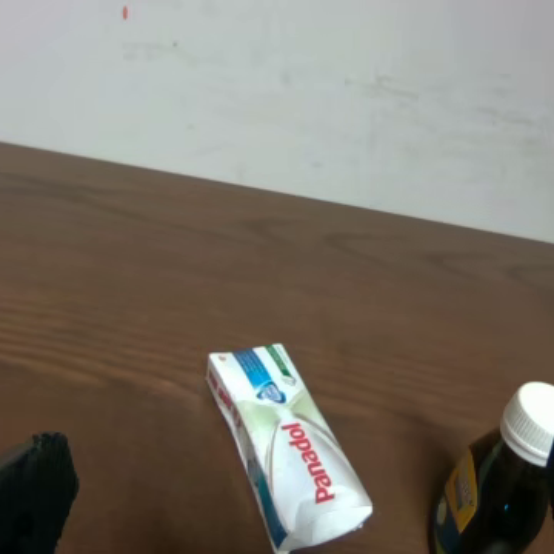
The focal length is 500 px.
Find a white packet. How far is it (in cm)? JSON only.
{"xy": [314, 502], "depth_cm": 24.3}
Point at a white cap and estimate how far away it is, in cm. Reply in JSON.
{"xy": [543, 408], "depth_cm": 20.7}
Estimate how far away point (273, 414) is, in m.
0.279
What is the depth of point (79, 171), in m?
0.575
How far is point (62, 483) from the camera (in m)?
0.092
